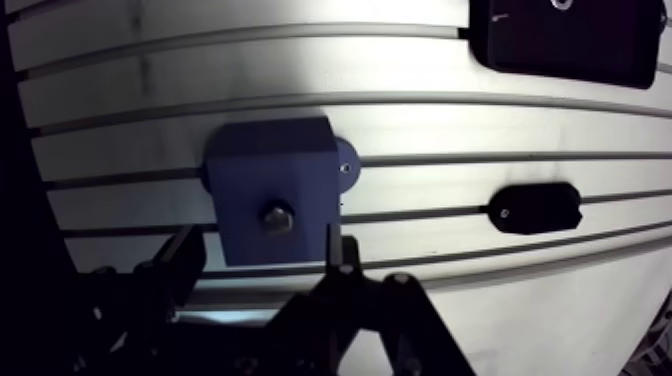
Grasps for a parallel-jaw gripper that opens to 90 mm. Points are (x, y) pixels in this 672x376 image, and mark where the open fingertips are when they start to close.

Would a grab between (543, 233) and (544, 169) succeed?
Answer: Yes

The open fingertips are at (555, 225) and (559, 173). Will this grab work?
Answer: Yes

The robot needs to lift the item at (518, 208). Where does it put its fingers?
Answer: [[519, 242], [528, 171]]

